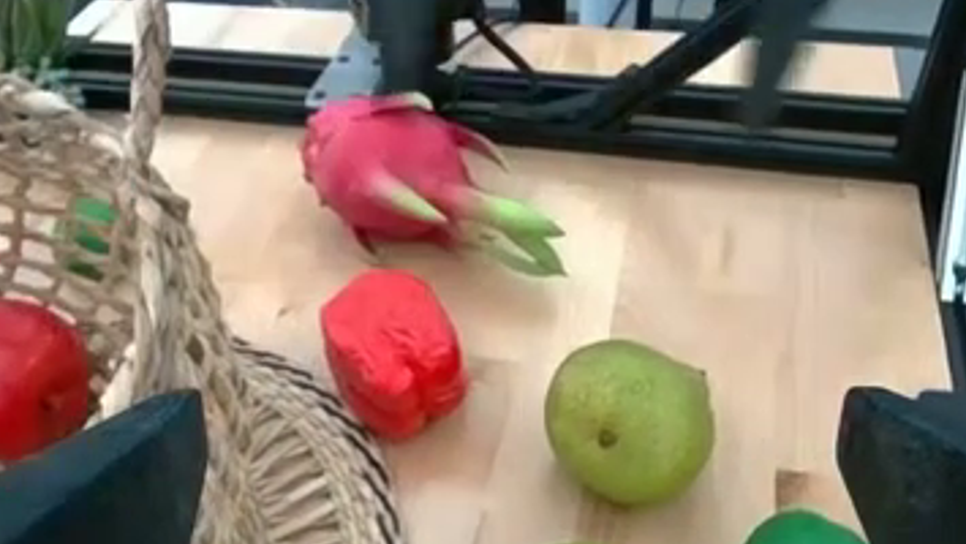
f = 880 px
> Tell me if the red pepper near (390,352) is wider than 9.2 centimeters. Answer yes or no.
no
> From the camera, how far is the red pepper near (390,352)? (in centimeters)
around 45 centimeters
